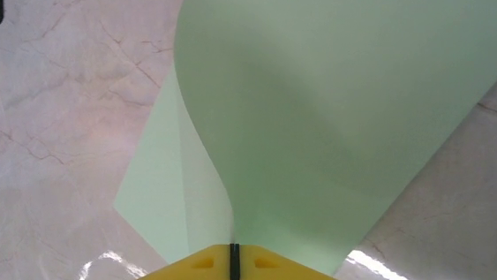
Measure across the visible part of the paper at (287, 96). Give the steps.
True size ≈ 9.8 cm
Edges: (183, 96), (480, 96)
Size in the image = 480 − 183 = 297 px
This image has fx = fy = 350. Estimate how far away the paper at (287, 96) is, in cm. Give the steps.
Distance = focal length × true size ÷ size in the image = 350 × 9.8 ÷ 297 = 11.5 cm
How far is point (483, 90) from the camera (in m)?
0.090
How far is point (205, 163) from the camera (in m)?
0.139
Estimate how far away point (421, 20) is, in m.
0.095
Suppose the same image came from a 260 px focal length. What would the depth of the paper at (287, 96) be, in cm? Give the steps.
Distance = focal length × true size ÷ size in the image = 260 × 9.8 ÷ 297 = 8.6 cm
